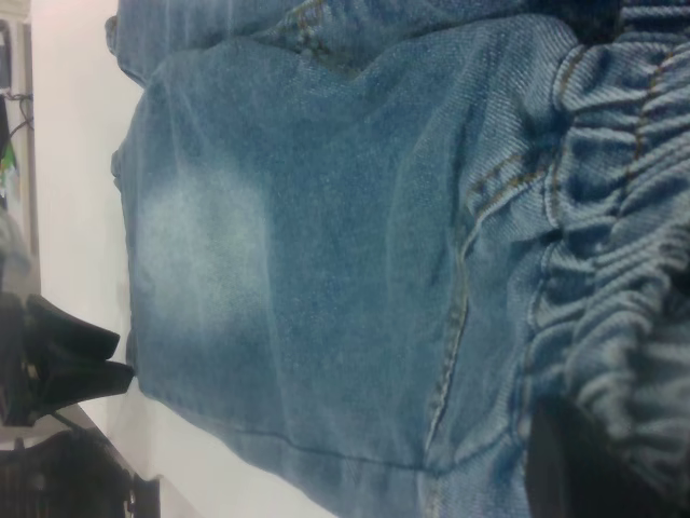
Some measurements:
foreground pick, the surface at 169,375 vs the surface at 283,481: The surface at 283,481
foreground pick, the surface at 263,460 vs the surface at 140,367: The surface at 263,460
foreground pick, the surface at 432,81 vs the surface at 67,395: The surface at 432,81
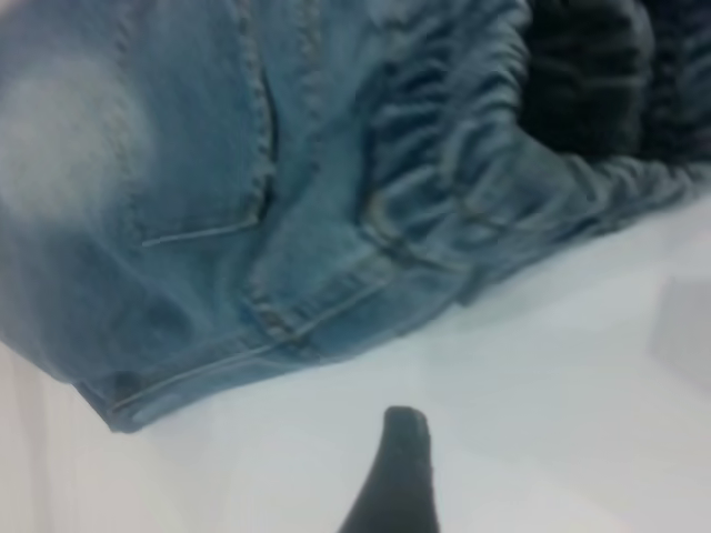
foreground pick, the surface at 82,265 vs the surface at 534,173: The surface at 534,173
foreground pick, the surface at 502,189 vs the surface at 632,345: The surface at 502,189
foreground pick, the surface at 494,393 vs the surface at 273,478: The surface at 494,393
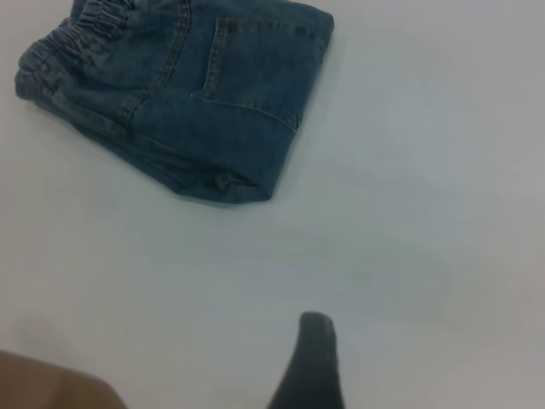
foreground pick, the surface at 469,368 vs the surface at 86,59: The surface at 469,368
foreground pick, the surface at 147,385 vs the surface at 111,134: The surface at 147,385
